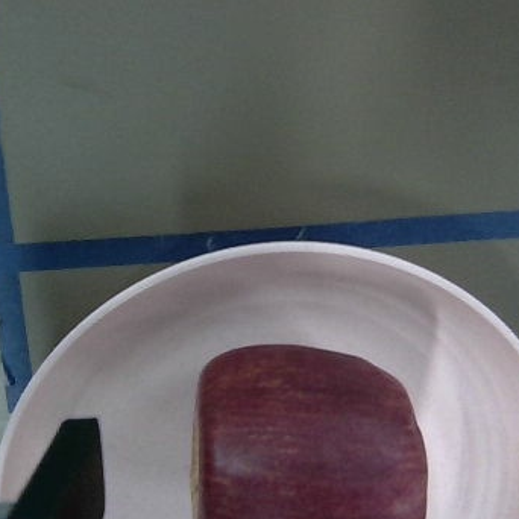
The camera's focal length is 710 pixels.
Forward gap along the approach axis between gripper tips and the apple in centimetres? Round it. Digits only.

2

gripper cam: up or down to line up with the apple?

down

